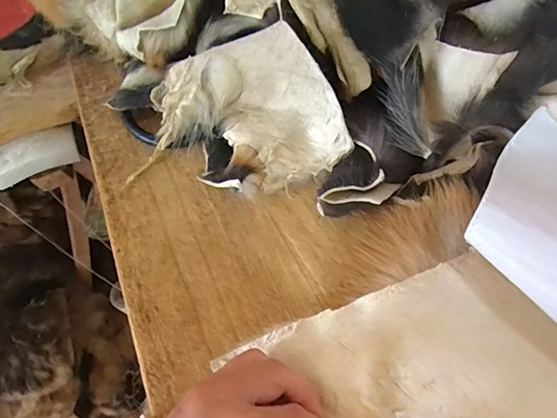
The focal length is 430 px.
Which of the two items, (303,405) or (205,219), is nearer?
(303,405)

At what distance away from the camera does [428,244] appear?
304 millimetres

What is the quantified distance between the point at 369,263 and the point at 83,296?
1062mm

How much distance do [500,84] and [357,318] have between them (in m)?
0.21

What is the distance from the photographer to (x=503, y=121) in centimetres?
32.0

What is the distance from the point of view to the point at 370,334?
280mm

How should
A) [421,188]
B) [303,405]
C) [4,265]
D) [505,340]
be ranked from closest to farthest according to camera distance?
[303,405], [505,340], [421,188], [4,265]

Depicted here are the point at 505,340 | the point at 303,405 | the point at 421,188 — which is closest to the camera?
the point at 303,405

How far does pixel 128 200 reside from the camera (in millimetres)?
350

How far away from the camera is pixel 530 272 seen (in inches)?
9.36

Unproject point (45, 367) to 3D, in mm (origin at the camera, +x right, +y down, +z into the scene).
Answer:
(-579, 393, 1065)

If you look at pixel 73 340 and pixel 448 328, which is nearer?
pixel 448 328

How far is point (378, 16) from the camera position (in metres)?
0.33

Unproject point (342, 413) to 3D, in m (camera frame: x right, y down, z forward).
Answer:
(0.038, 0.122, 0.257)

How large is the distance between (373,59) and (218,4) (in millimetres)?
137

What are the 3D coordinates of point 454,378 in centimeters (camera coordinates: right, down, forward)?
(10.8, 10.5, 26.5)

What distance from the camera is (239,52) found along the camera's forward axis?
33.8 centimetres

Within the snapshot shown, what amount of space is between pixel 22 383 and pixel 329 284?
104.5 cm

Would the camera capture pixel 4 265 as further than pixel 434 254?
Yes

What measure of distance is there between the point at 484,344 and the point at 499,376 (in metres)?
0.02

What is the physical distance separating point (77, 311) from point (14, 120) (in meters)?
0.84

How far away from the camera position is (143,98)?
0.38 meters

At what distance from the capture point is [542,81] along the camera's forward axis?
0.31 m
